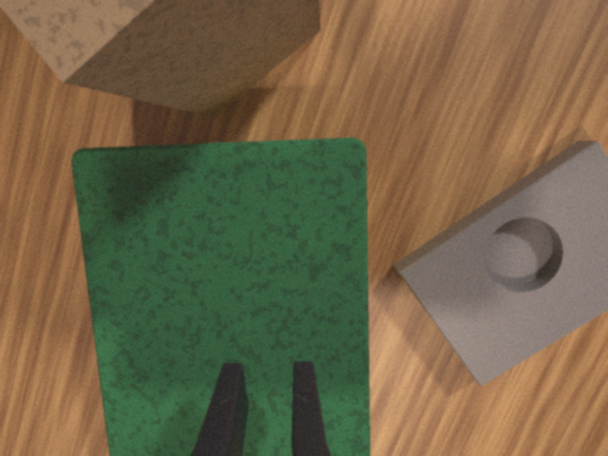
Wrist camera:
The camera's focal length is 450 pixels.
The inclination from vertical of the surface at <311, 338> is 90 degrees.
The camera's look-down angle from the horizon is 79 degrees.
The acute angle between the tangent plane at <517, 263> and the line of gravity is 90 degrees.
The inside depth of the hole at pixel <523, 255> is 6 mm.
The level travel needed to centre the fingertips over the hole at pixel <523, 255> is 72 mm.
